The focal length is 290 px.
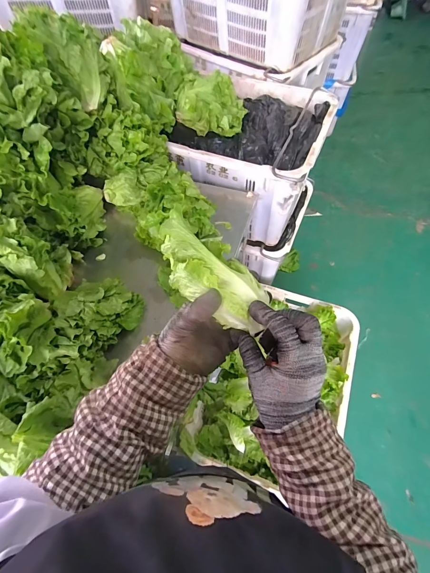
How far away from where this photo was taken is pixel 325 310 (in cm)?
110.5

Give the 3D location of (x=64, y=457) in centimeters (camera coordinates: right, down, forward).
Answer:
(-15.0, 17.1, 28.9)

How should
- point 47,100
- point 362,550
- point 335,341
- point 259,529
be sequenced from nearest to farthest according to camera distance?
point 259,529 < point 362,550 < point 47,100 < point 335,341

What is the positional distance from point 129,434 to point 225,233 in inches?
22.64

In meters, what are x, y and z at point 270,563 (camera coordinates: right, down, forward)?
(0.038, 0.188, 0.196)

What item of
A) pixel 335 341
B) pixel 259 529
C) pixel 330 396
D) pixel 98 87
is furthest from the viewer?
pixel 335 341

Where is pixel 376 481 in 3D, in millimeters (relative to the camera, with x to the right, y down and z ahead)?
(710, 856, 1268)

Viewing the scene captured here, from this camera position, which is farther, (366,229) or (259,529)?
(366,229)

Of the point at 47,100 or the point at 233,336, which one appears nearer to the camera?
the point at 233,336

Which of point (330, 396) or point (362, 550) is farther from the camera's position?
point (330, 396)

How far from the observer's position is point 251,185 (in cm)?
86.9

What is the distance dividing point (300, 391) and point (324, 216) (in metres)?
1.81

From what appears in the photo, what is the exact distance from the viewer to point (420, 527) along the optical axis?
3.740 ft

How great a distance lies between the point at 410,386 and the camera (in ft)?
4.30

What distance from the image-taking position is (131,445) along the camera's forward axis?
0.966 ft

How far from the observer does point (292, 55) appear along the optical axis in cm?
107.4

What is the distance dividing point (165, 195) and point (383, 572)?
2.332 ft

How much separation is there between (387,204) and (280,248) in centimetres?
118.8

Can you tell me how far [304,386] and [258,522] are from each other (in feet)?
0.38

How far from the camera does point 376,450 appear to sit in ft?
4.19

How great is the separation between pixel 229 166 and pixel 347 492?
0.80 meters

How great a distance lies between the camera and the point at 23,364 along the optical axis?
479 millimetres

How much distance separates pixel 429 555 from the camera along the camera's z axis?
1243 mm
